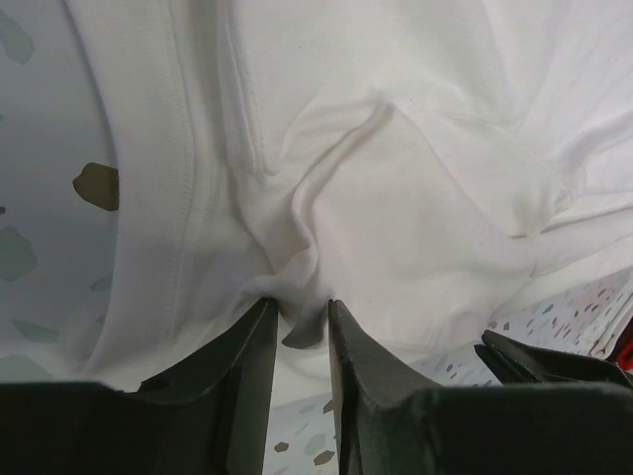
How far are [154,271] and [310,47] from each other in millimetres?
89

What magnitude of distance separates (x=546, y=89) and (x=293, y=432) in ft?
0.79

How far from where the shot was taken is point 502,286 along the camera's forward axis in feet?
0.85

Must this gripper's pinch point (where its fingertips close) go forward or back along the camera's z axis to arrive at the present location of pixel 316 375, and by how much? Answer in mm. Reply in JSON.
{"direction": "forward", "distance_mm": 53}

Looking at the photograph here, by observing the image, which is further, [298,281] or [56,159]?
[298,281]

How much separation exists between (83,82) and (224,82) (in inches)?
1.36

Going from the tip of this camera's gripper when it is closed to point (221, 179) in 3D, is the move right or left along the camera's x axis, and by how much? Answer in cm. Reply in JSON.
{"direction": "left", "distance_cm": 2.6}

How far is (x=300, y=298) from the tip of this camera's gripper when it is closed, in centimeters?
0.9

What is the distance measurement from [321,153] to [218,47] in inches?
2.02

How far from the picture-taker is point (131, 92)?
10.2 centimetres

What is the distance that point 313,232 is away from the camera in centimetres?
15.2

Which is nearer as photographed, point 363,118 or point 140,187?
point 140,187

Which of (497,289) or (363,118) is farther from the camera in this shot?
(497,289)

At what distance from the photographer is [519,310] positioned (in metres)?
0.35

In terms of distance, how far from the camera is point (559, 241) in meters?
0.28

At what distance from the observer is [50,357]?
5.03 inches

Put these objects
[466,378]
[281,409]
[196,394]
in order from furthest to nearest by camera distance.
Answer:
[466,378] > [281,409] > [196,394]

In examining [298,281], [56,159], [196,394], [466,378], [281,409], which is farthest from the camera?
[466,378]

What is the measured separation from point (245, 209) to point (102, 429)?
10.3 centimetres

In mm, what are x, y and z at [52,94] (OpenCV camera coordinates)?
(-67, -36, 94)

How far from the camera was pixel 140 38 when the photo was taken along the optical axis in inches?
3.84

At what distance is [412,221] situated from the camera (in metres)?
0.18

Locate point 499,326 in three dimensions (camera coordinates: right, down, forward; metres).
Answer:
(0.158, 0.076, 0.342)

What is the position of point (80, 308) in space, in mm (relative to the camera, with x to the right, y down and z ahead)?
(-79, 22, 125)

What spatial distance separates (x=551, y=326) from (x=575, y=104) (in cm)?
30.4

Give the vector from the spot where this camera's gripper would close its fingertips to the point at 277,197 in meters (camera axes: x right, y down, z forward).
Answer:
(-0.008, -0.040, -0.009)

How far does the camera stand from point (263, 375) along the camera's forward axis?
11.1 cm
